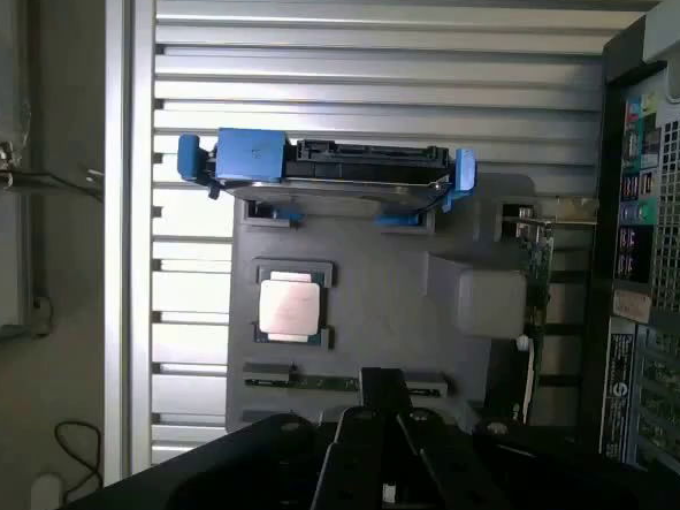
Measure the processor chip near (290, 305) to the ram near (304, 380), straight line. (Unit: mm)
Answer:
59 millimetres.
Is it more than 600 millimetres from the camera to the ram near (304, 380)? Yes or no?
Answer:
No.
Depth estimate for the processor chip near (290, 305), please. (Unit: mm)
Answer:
318 millimetres.
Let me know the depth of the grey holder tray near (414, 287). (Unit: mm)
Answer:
329 millimetres.
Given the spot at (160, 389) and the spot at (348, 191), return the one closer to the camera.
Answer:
The spot at (348, 191).
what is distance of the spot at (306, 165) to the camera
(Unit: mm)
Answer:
181 millimetres.
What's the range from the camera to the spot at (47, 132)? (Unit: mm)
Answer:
1161 millimetres.
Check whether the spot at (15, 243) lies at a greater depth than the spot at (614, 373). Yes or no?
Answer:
Yes.
